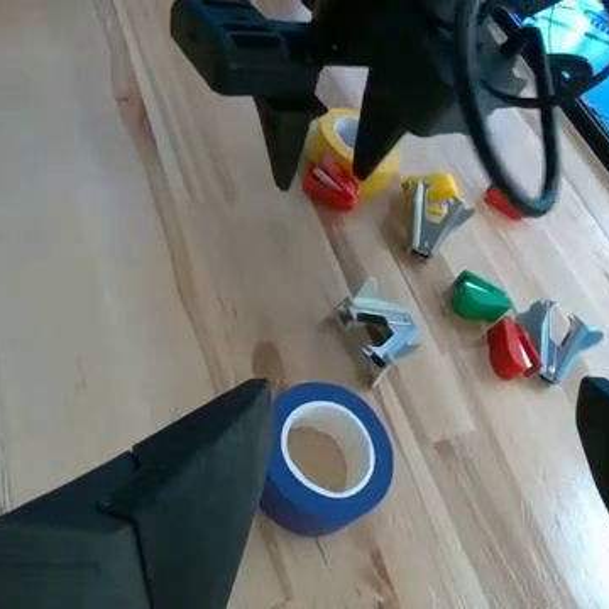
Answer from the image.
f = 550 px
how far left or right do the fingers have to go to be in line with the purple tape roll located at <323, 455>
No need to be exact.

left 40 millimeters

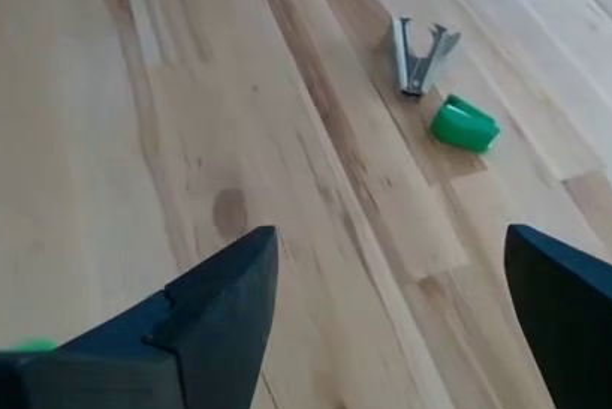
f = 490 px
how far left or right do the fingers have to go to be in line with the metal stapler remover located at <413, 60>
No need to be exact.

right 27 millimeters

